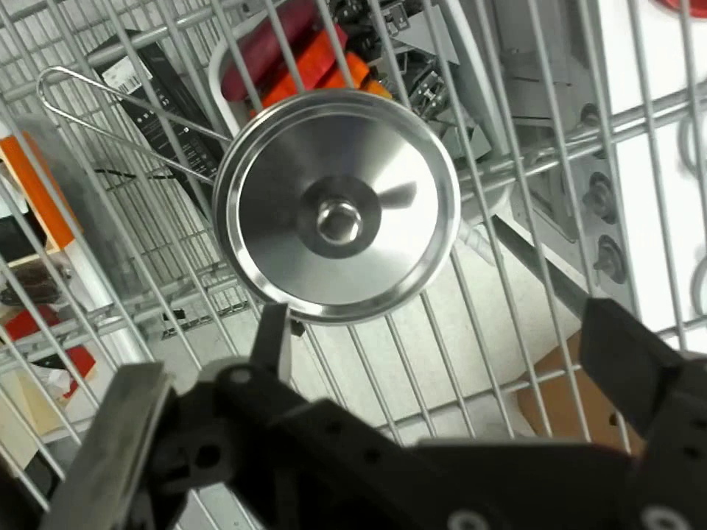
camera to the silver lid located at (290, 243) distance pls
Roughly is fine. Roughly 23 centimetres
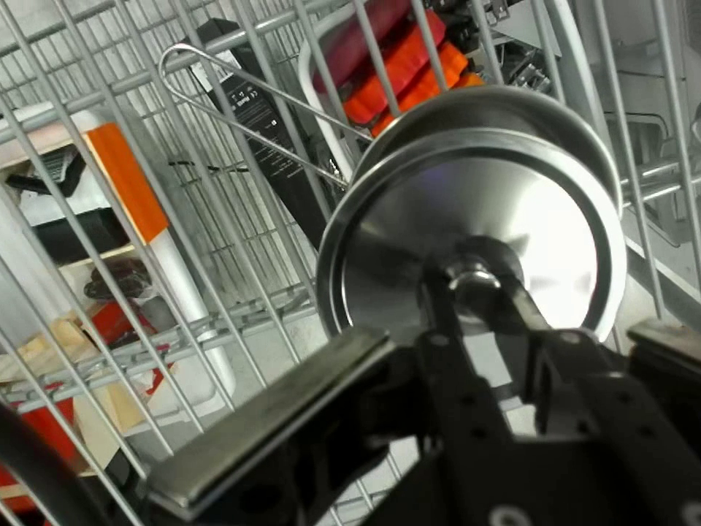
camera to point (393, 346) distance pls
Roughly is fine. Roughly 13 centimetres
